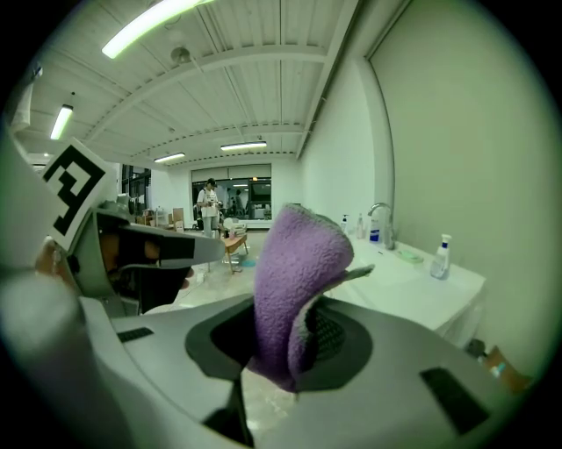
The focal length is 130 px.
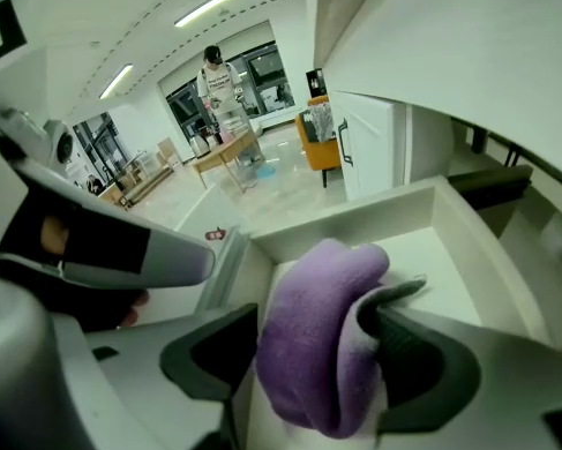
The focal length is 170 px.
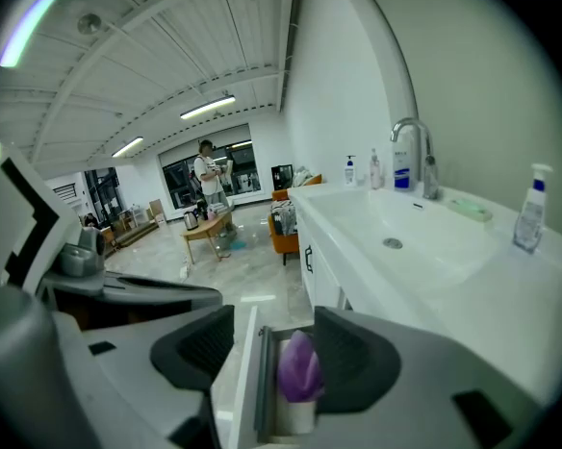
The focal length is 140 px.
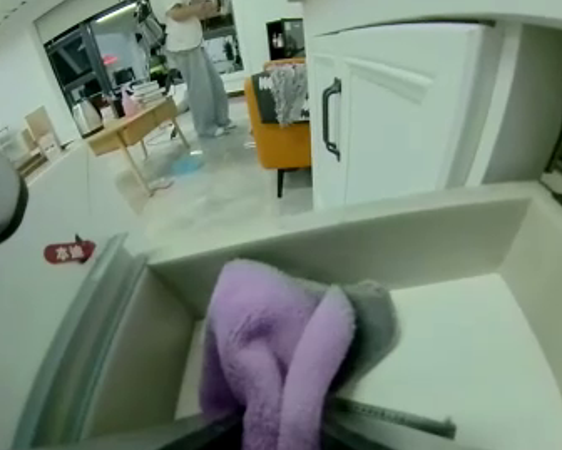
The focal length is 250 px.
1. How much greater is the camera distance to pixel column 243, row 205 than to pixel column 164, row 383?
1.13 m.
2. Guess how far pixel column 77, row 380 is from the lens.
0.07 m.
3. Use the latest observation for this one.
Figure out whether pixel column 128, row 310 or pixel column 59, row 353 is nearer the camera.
Pixel column 59, row 353.
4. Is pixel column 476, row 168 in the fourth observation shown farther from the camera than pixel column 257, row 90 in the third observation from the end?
No.
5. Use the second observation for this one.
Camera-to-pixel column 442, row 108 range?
0.05 m.
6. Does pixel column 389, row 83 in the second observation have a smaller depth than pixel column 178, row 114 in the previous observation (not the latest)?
Yes.
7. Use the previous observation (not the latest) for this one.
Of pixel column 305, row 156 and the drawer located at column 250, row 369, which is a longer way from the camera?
Pixel column 305, row 156.
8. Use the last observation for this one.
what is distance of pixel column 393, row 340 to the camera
0.12 m.
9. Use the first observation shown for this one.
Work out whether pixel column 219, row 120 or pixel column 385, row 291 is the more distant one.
Pixel column 219, row 120.
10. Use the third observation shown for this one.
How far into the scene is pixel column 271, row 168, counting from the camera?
4.01 m.
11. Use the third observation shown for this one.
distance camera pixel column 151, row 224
4.08 m.
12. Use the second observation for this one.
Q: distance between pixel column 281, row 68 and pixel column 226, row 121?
2.88 m.
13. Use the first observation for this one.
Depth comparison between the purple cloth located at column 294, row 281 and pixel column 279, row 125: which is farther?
Pixel column 279, row 125.
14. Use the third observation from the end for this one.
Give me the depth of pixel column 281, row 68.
3.18 m.
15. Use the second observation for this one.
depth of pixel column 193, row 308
0.14 m.
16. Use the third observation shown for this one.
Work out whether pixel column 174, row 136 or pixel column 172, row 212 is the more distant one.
Pixel column 172, row 212.
